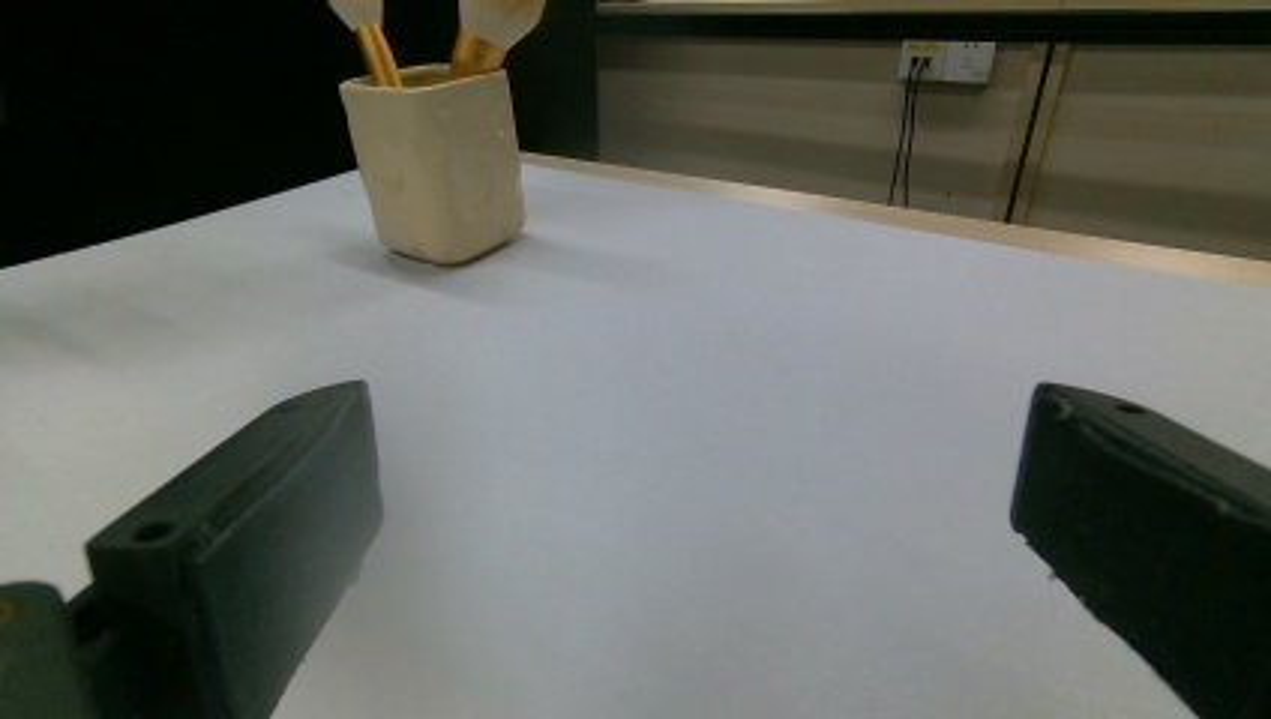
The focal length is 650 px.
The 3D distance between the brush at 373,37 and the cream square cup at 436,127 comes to seventy-three millimetres.
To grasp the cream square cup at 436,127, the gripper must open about ninety-six millimetres.
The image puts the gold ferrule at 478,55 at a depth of three hundred eighty-six millimetres.
